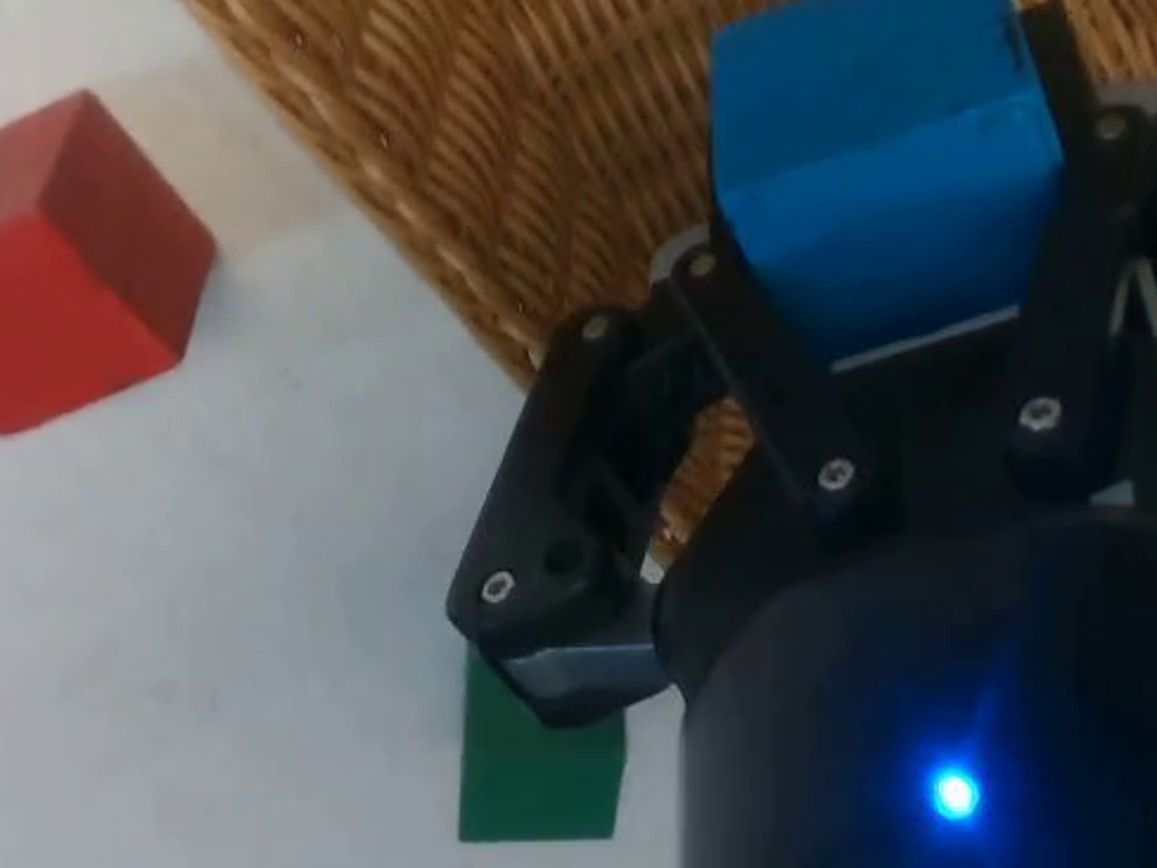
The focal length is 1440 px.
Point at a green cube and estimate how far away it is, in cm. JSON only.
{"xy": [539, 783], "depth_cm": 44.1}
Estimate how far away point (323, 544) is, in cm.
43.7
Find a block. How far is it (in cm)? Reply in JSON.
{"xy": [91, 257], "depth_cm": 31.0}
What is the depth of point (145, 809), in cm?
51.0
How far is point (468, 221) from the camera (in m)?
0.301
